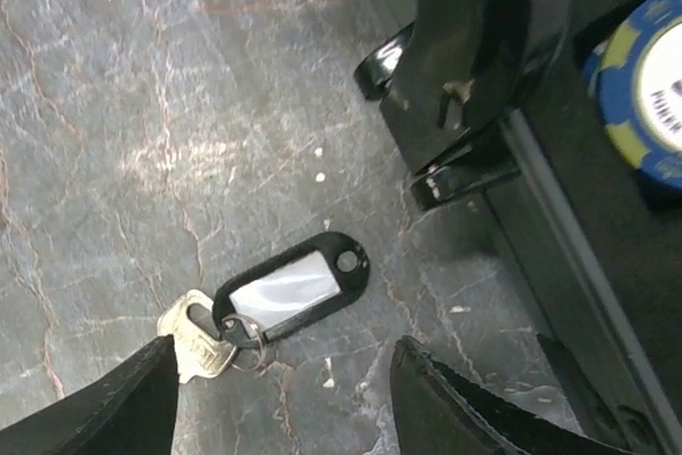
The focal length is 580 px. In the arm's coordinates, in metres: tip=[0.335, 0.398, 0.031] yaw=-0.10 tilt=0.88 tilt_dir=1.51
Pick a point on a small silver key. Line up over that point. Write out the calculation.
Small silver key: pixel (203, 354)
Going straight down, the gripper lands at: (287, 338)
Gap right in the image ≈ -0.026 m
Gap up in the image ≈ -0.005 m
Image right, in the arm's axes = (cos(yaw), sin(yaw)) = (cos(-0.10), sin(-0.10)) = (0.995, -0.100)
Image up, in the arm's axes = (-sin(yaw), cos(yaw)) = (0.100, 0.995)
Move = gap right × image right + gap up × image up = -0.026 × (0.995, -0.100) + (-0.005) × (0.100, 0.995) = (-0.026, -0.002) m
Target = tip + move = (0.335, 0.398) + (-0.026, -0.002) = (0.309, 0.396) m
Length of the move = √((-0.026)² + (-0.002)²) = 0.026 m
Already lined up (within 0.02 m)? 0.026 ≥ 0.02, so no
